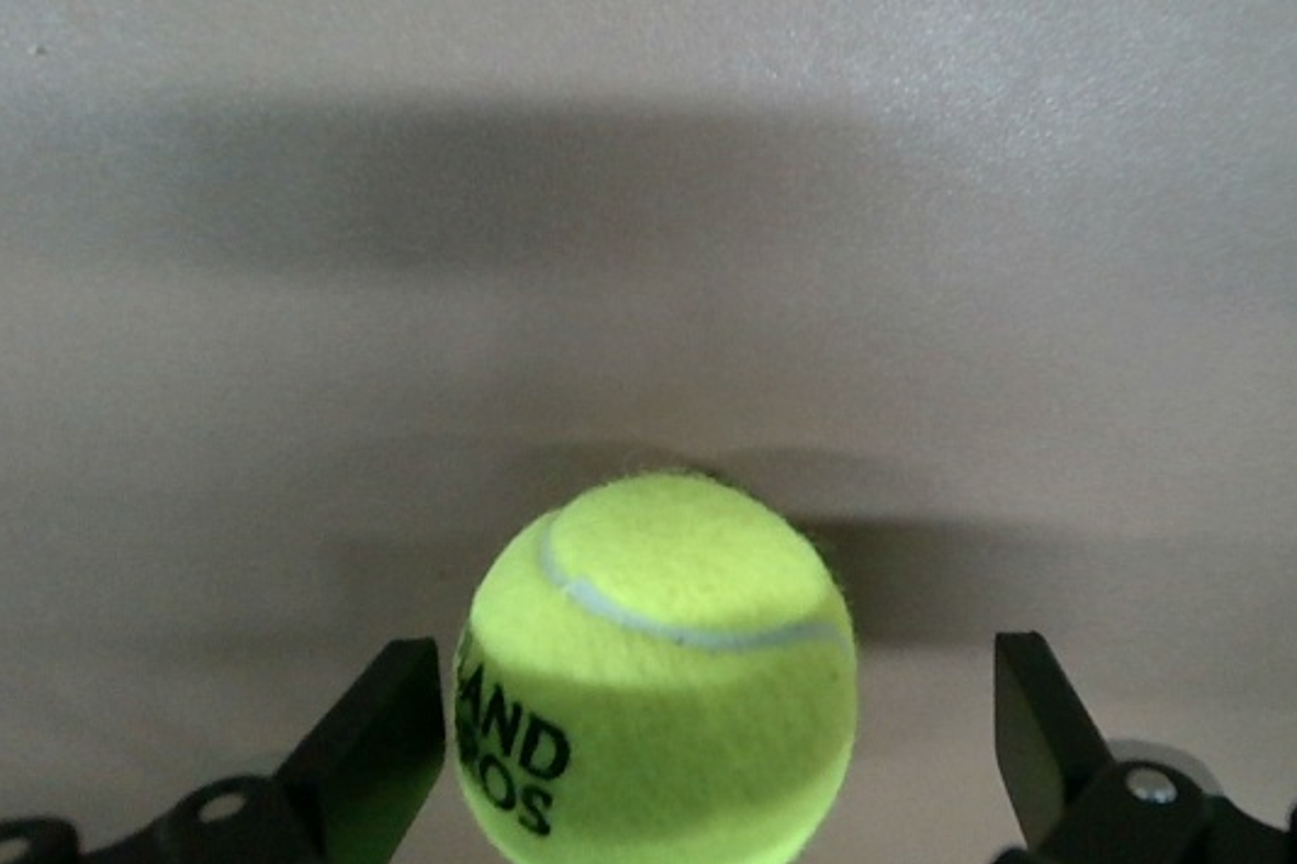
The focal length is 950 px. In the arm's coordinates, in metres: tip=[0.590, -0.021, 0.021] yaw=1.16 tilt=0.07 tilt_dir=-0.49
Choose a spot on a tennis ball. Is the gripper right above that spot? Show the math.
Tennis ball: pixel (660, 677)
Going straight down, the gripper lands at: (719, 658)
Error right in the image ≈ -0.006 m
Error up in the image ≈ 0.015 m (measured in the arm's xy plane; from this camera angle, the point appears below the landing spot)
Image right, in the arm's axes = (cos(yaw), sin(yaw)) = (cos(1.16), sin(1.16)) = (0.399, 0.917)
Image up, in the arm's axes = (-sin(yaw), cos(yaw)) = (-0.917, 0.399)
Move = error right · image right + error up · image up = -0.006 · (0.399, 0.917) + 0.015 · (-0.917, 0.399) = (-0.016, 0.000) m
Target = tip + move = (0.590, -0.021) + (-0.016, 0.000) = (0.574, -0.021) m
Length of the move = √((-0.016)² + 0.000²) = 0.016 m
Lined up (within 0.02 m)? 0.016 < 0.02, so yes
